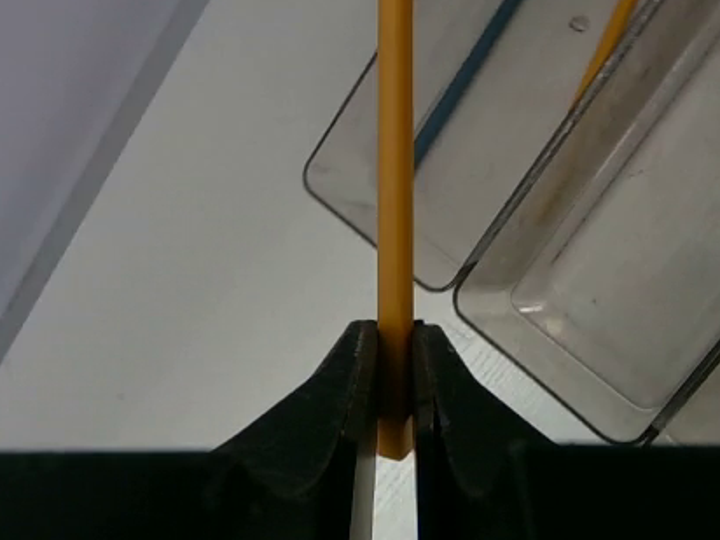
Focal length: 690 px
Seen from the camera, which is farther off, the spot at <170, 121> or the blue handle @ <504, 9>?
The spot at <170, 121>.
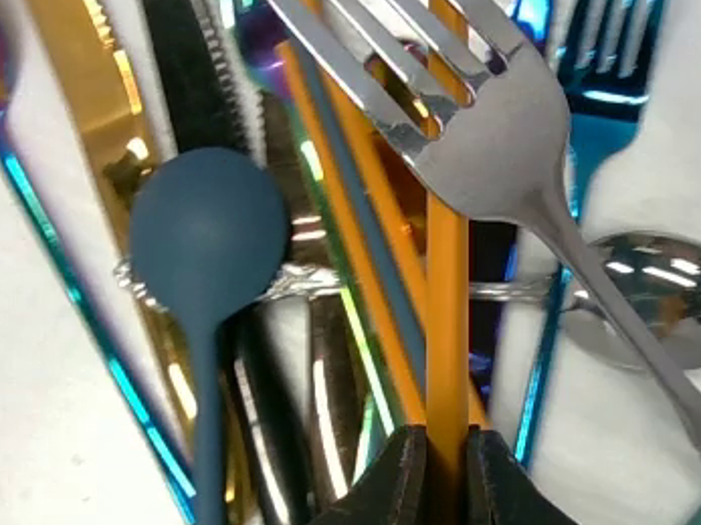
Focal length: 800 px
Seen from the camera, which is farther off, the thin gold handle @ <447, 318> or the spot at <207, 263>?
The spot at <207, 263>.
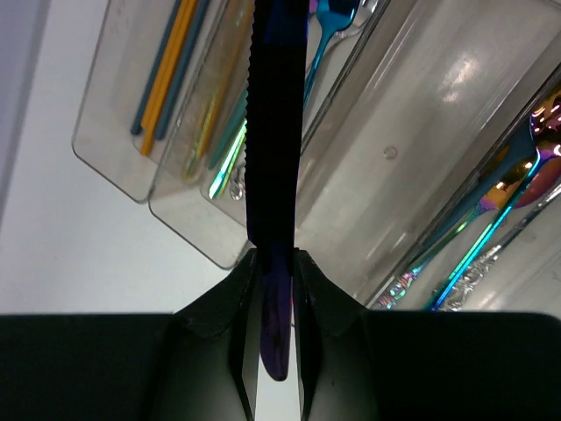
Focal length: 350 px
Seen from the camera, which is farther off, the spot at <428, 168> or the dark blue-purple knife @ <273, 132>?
The spot at <428, 168>.
